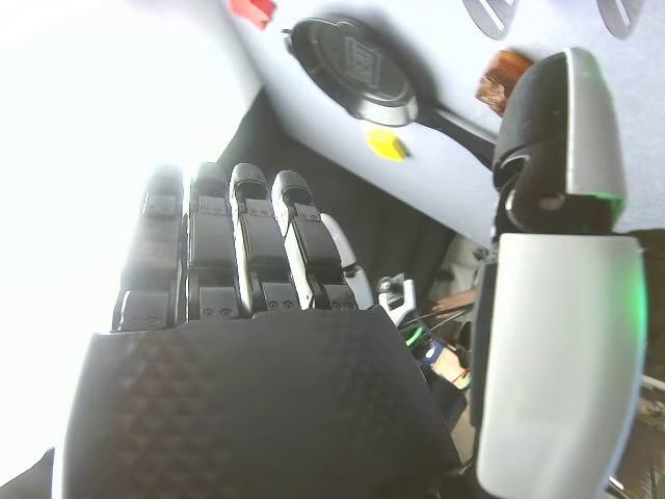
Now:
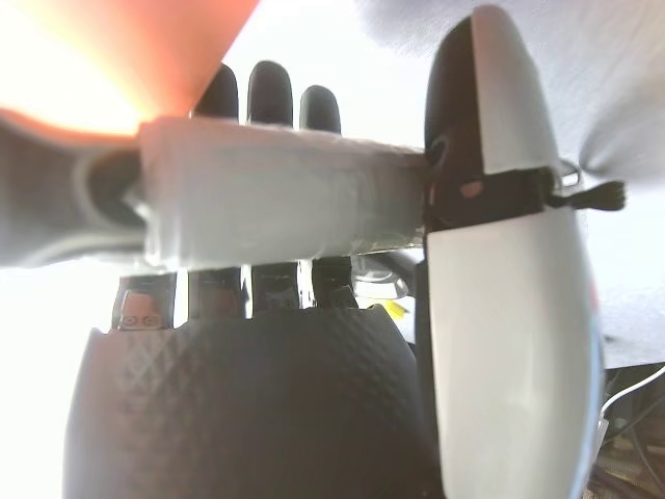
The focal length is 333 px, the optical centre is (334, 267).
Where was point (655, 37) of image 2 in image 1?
out of view
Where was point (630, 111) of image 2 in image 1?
out of view
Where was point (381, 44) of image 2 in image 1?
out of view
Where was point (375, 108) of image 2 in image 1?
out of view
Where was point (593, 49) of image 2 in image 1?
out of view
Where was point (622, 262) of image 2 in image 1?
[641, 101]
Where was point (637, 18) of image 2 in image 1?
out of view
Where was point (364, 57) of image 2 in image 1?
out of view
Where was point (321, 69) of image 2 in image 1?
out of view
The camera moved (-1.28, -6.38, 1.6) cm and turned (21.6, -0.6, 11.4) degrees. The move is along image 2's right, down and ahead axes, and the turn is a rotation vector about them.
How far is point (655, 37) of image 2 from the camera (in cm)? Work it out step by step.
Same point in image 1: out of view, so can't triangulate
Depth ≈ 10.9 cm
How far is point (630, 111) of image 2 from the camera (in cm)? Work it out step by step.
Same point in image 1: out of view, so can't triangulate
Depth ≈ 13.4 cm
